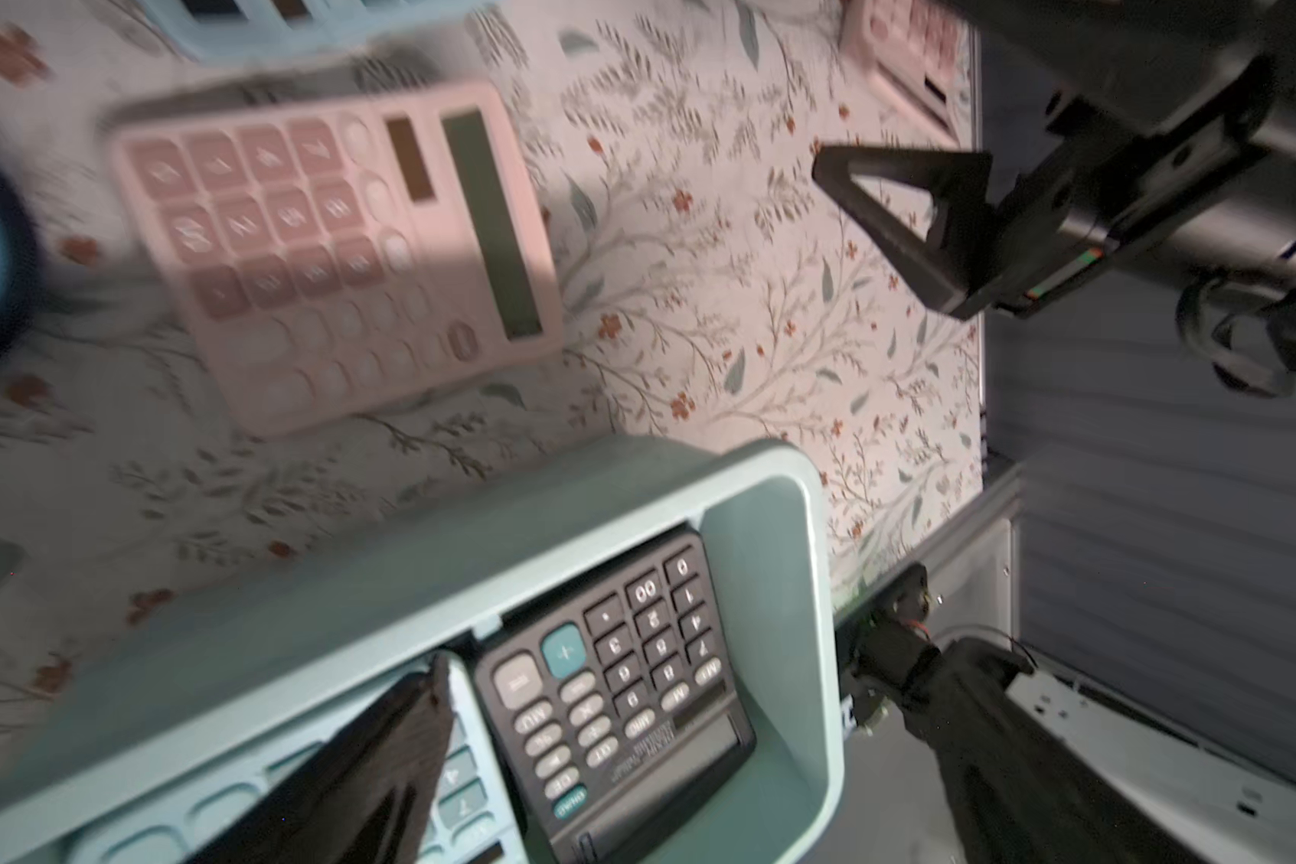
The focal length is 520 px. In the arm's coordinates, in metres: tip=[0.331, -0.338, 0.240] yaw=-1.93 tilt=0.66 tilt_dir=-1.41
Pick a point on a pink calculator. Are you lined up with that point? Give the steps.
Pink calculator: at (344, 234)
Spot straight below the gripper: (534, 536)
Error right in the picture ≈ -0.040 m
Error up in the picture ≈ 0.097 m
Picture right, in the arm's axes = (cos(yaw), sin(yaw)) = (cos(-1.93), sin(-1.93)) = (-0.352, -0.936)
Picture up, in the arm's axes = (-sin(yaw), cos(yaw)) = (0.936, -0.352)
Move = error right × picture right + error up × picture up = -0.040 × (-0.352, -0.936) + 0.097 × (0.936, -0.352) = (0.105, 0.003) m
Goal = tip + move = (0.331, -0.338) + (0.105, 0.003) = (0.436, -0.335) m
Length of the move = √(0.105² + 0.003²) = 0.105 m
Lined up (within 0.02 m)? 0.105 ≥ 0.02, so no
